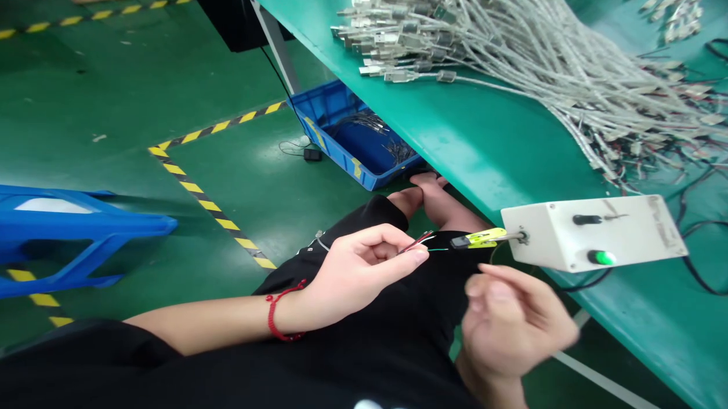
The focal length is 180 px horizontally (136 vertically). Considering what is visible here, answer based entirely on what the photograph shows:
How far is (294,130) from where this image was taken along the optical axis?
3.396ft

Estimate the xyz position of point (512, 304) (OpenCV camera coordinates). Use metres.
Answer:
(0.115, 0.102, 0.130)

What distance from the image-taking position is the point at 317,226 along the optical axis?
0.881 m

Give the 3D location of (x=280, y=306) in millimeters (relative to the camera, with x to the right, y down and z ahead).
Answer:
(-77, 127, 179)

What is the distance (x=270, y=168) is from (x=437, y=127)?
35.63 inches

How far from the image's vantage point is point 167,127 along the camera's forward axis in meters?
1.001

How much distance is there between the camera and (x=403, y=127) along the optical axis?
246mm

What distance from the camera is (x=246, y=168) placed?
3.124 ft

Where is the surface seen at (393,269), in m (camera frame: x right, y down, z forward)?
(0.026, 0.074, 0.155)

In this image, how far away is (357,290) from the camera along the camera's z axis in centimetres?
15.5

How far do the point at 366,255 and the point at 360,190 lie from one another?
2.542 feet

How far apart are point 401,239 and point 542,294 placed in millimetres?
126

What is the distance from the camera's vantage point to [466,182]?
23.3 centimetres

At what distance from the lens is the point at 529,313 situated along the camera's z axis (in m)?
0.144

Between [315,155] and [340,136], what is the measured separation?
18.8 centimetres

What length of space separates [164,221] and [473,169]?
129.7cm

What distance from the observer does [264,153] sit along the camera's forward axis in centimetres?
98.9
